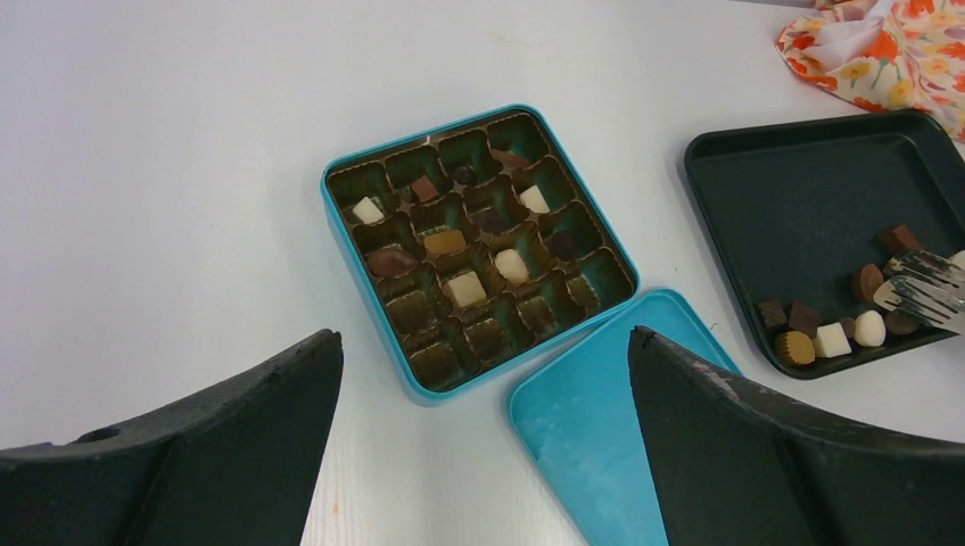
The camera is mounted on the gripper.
Report the depth value at the teal lid. Give it in cm.

37.3cm

Determine the physical width of the teal box. Give it in cm.

18.6cm

Checking: how far is the black tray from my camera right now (cm)?

50.0cm

